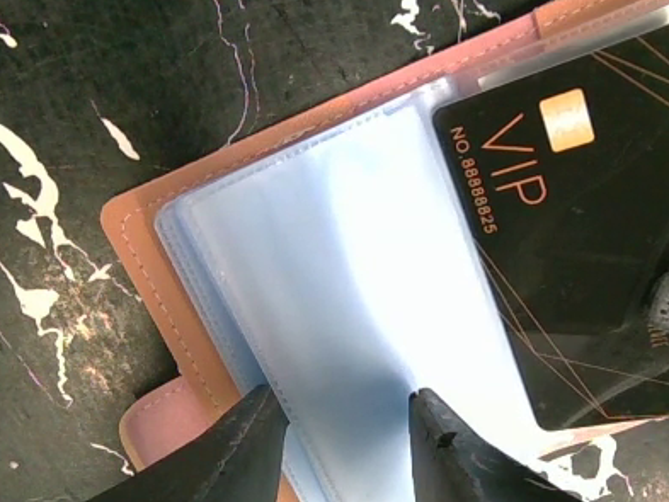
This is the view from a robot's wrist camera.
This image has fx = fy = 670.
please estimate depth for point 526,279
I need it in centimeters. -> ~15.1 cm
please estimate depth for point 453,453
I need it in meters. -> ~0.100 m
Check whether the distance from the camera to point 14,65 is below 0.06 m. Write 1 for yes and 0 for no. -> 0
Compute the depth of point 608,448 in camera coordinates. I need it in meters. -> ~0.176 m
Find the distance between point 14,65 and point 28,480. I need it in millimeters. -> ~91 mm
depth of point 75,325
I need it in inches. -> ~5.8 in
